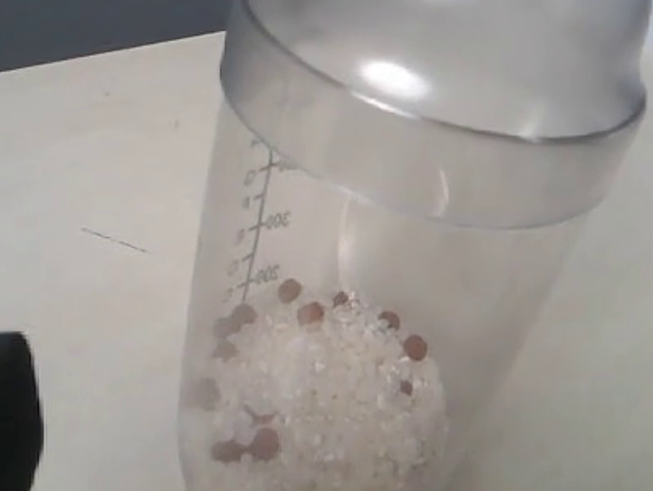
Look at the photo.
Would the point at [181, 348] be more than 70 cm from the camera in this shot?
Nope.
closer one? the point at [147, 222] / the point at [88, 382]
The point at [88, 382].
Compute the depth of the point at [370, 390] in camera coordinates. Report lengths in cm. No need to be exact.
25 cm.
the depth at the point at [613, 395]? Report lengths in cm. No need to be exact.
33 cm.
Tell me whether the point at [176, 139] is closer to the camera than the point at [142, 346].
Nope.
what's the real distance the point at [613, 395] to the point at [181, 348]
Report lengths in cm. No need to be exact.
18 cm.
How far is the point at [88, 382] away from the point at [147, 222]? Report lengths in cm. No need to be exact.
9 cm.
